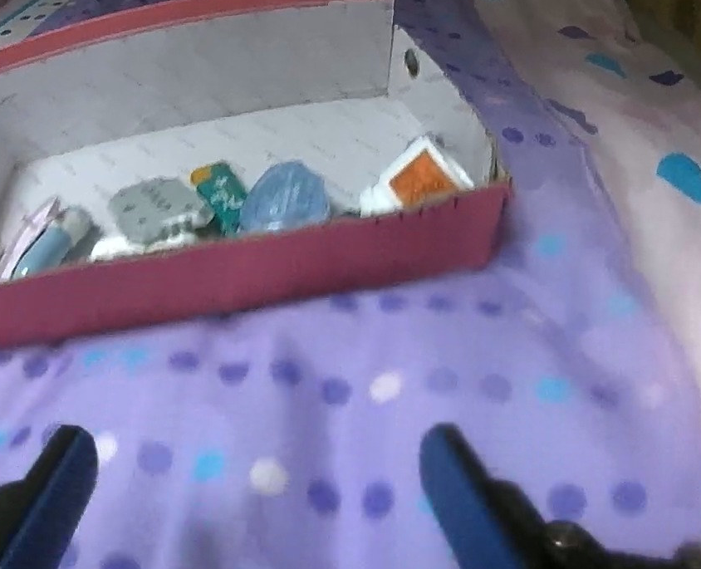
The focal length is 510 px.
Checking pixel (189, 492) against pixel (190, 197), the one with less depth is pixel (189, 492).
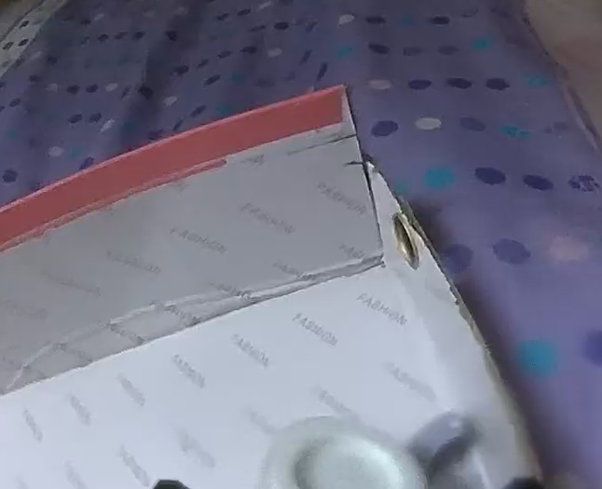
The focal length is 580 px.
Checking pixel (332, 115) against pixel (347, 321), the one with less depth is pixel (332, 115).
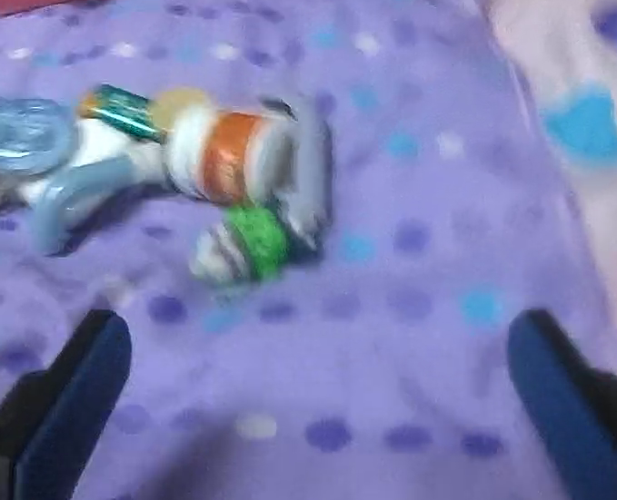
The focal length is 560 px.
Checking pixel (433, 178) against pixel (421, 30), the one with less depth is pixel (433, 178).
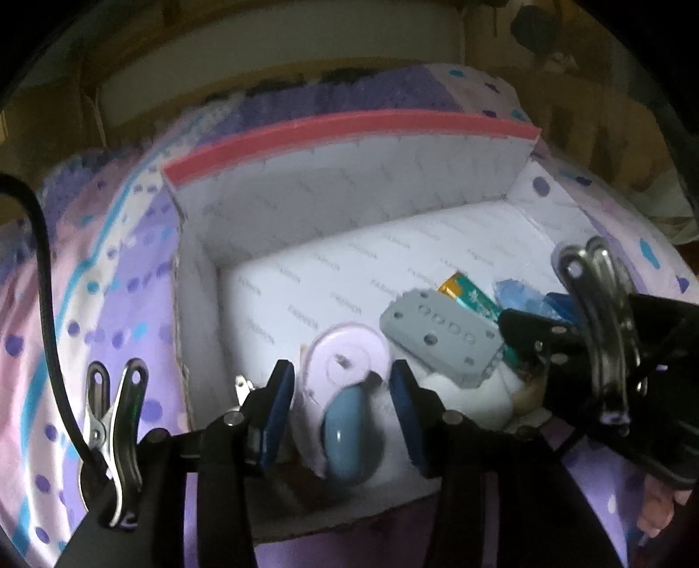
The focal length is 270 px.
Checking pixel (347, 511) against pixel (504, 153), the one with less depth is pixel (347, 511).
